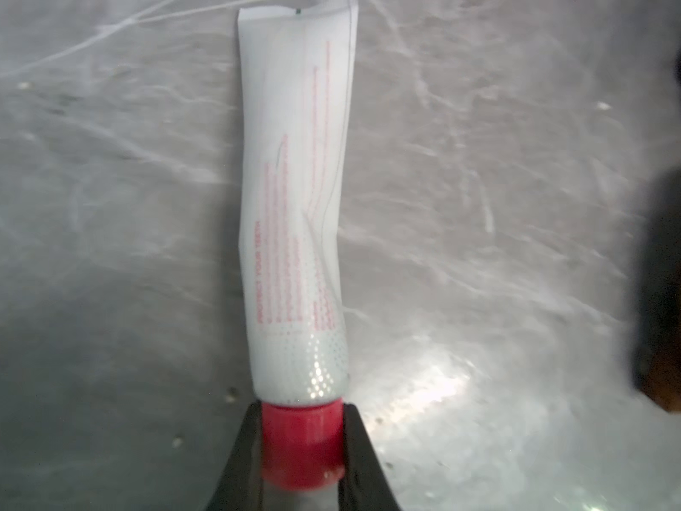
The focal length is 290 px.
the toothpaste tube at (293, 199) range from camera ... 3.7 in
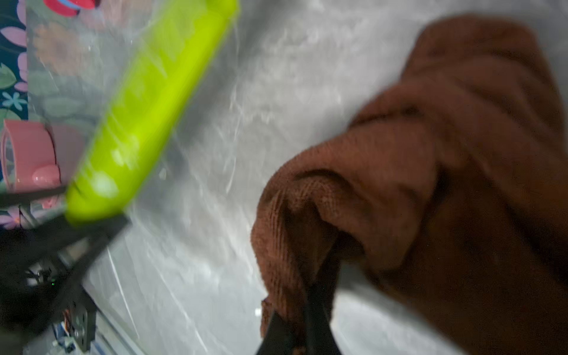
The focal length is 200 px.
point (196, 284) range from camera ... 7.1 in
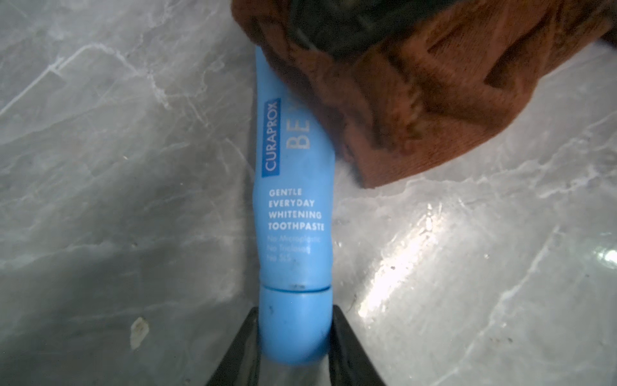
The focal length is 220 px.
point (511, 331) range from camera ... 3.9 in
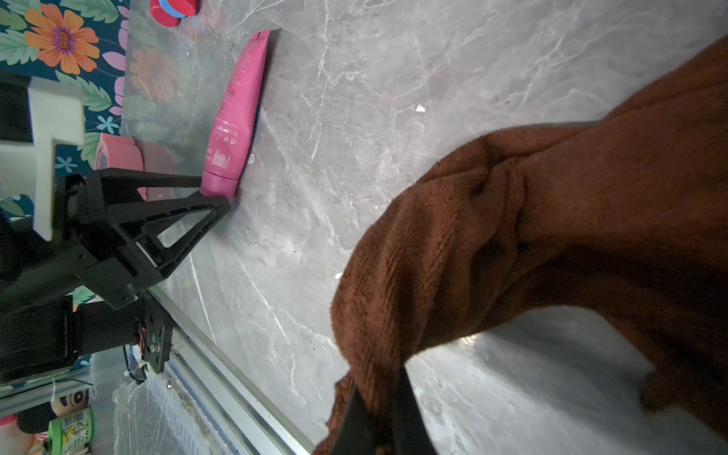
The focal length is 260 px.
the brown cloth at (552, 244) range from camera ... 4.1 in
